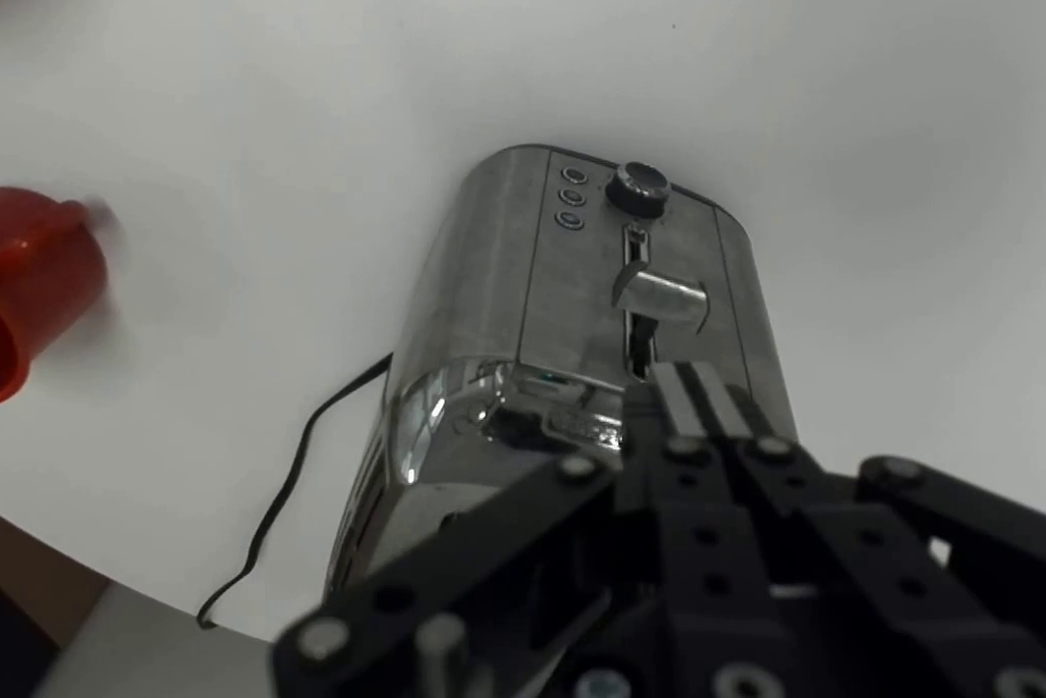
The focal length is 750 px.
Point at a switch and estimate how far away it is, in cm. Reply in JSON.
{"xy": [665, 299], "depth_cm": 25.3}
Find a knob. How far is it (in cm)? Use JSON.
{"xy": [639, 191], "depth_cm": 31.1}
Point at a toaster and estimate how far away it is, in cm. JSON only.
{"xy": [562, 320], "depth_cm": 24.7}
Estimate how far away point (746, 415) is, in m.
0.145
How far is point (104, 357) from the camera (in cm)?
44.9
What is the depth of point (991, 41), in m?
0.323
